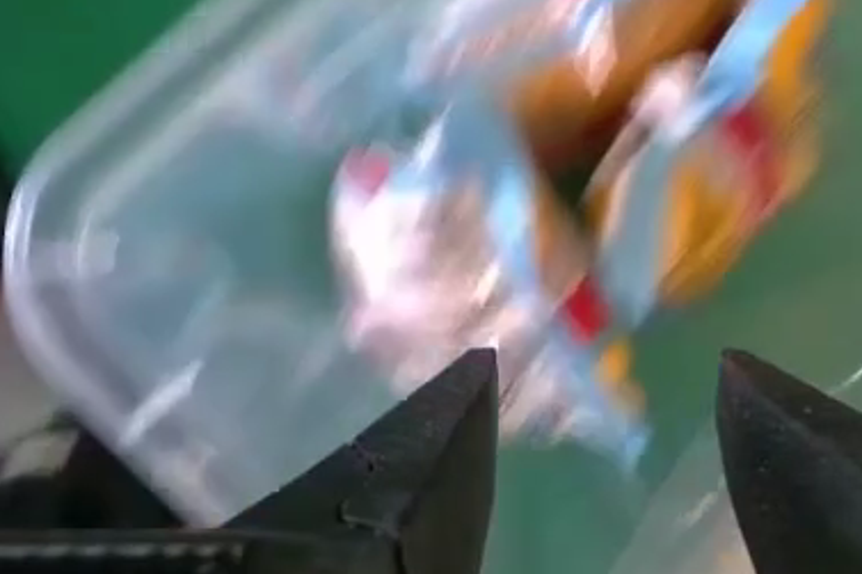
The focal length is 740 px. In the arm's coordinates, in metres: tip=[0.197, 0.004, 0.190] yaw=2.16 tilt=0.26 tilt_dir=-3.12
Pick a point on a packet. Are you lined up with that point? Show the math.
Packet: pixel (709, 161)
Spot straight below the gripper: (499, 233)
Gap right in the picture ≈ 0.046 m
Gap up in the picture ≈ 0.032 m
Picture right, in the arm's axes = (cos(yaw), sin(yaw)) = (cos(2.16), sin(2.16)) = (-0.556, 0.831)
Picture up, in the arm's axes = (-sin(yaw), cos(yaw)) = (-0.831, -0.556)
Move = gap right · picture right + gap up · picture up = 0.046 · (-0.556, 0.831) + 0.032 · (-0.831, -0.556) = (-0.052, 0.020) m
New position = tip + move = (0.197, 0.004) + (-0.052, 0.020) = (0.145, 0.024) m
Distance to move = √((-0.052)² + 0.020²) = 0.056 m
Lined up (within 0.02 m)? 0.056 ≥ 0.02, so no
